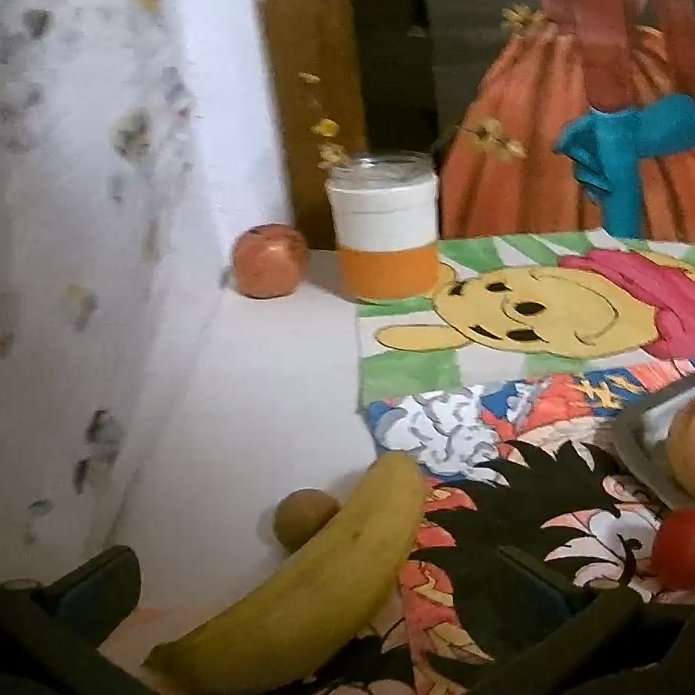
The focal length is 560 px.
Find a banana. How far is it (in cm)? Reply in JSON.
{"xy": [296, 620], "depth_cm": 17.0}
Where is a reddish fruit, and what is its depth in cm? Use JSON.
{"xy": [689, 541], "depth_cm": 16.9}
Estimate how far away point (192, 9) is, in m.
0.38
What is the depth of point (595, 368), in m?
0.32
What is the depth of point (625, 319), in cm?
36.2
